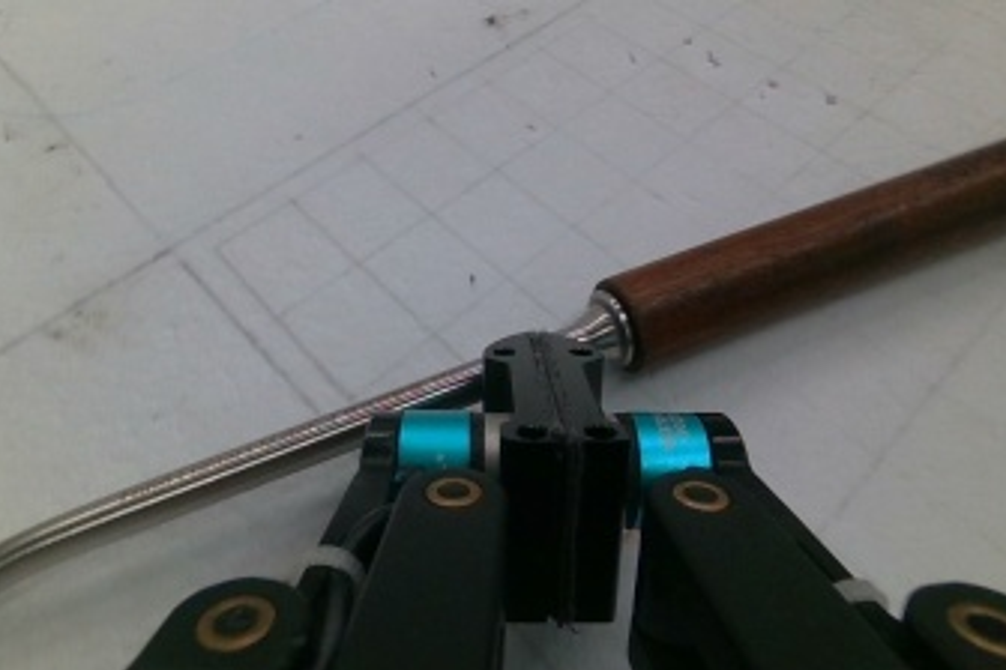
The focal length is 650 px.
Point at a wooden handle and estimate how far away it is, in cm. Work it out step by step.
Position in the image: (717, 288)
Endpoints: (851, 196), (878, 272)
Span in the image = sqrt((878 - 851)^2 + (272 - 196)^2) = 81 px
Actual span ≈ 1.6 cm
Depth = focal length * actual span / span in the image = 650 * 1.6 / 81 = 12.8 cm
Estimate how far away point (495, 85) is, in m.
0.16
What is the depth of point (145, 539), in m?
0.10
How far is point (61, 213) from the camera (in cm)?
14.0
